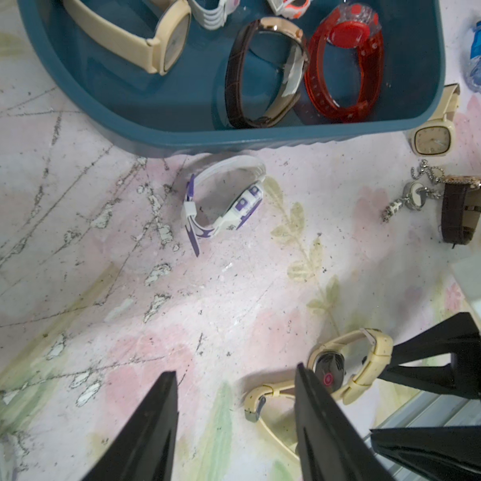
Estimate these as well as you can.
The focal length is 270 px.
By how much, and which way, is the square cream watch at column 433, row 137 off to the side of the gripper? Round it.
19 centimetres right, approximately.
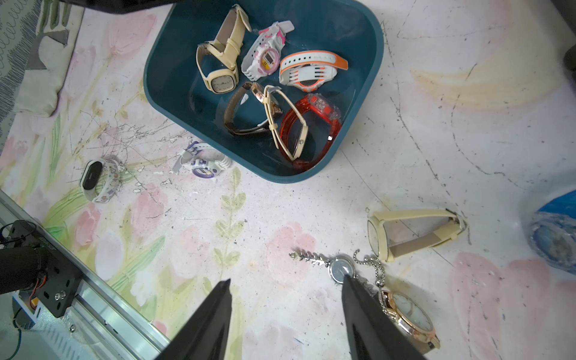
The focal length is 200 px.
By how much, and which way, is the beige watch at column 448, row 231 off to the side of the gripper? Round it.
14 centimetres right, approximately.
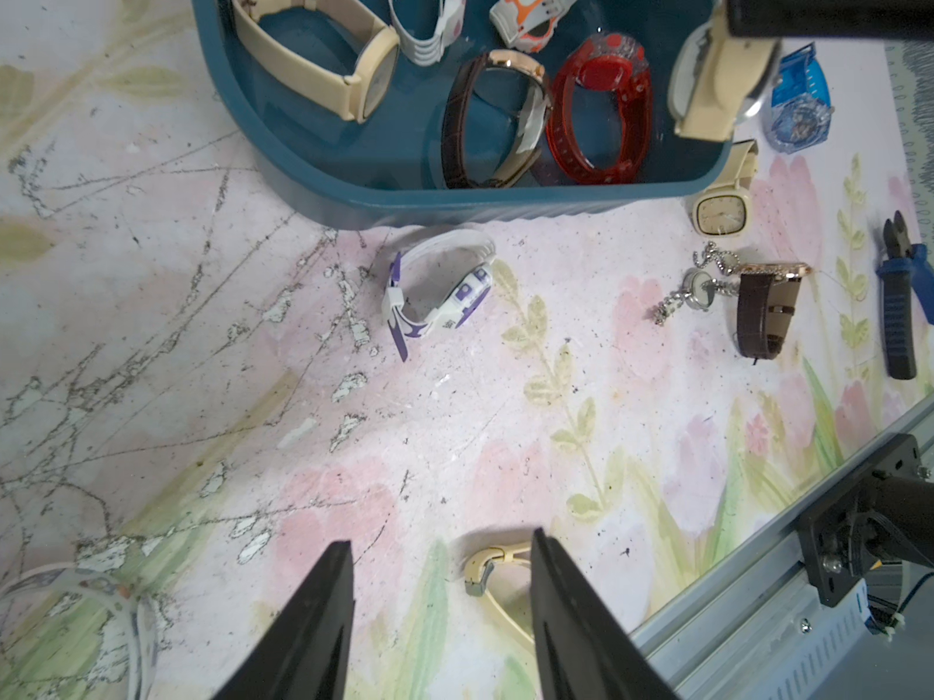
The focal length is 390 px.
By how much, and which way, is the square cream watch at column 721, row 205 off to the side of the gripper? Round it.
19 centimetres right, approximately.
